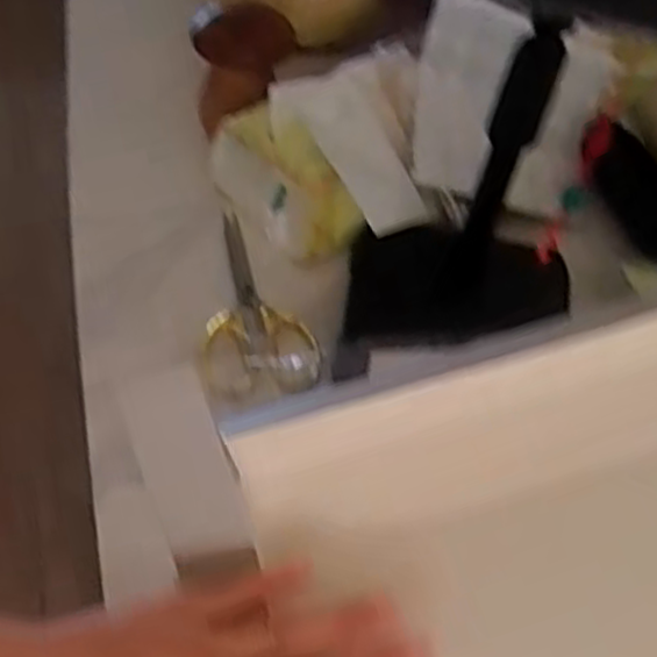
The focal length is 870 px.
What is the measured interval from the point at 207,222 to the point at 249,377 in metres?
0.117

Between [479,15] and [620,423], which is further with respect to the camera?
[479,15]

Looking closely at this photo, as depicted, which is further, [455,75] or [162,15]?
[162,15]

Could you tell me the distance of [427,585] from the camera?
387 millimetres

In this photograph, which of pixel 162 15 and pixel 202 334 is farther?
pixel 162 15

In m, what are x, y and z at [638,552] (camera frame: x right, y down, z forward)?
(0.131, 0.096, 0.385)

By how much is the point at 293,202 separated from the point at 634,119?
0.725 feet

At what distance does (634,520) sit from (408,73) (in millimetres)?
275

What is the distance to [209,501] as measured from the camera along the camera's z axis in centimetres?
39.3

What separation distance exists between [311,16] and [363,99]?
0.106 m

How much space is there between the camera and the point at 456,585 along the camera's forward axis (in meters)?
0.387

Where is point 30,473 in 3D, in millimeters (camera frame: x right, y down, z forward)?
(-481, 234, 1362)

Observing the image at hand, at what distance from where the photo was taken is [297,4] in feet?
1.836

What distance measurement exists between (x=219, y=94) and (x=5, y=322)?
1001 millimetres

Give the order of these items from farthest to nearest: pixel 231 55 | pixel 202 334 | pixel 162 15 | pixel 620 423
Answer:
pixel 162 15 → pixel 231 55 → pixel 202 334 → pixel 620 423

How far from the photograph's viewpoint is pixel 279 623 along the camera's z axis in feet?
1.159

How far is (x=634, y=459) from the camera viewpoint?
1.262ft

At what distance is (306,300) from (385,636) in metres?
0.207

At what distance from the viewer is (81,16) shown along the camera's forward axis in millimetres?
604

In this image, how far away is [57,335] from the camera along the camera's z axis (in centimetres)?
133.2

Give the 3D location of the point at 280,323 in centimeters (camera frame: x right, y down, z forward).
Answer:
(-2.7, -0.2, 48.2)

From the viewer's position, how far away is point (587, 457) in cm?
38.4

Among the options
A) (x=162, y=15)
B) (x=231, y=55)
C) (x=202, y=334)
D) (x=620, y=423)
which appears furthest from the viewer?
(x=162, y=15)
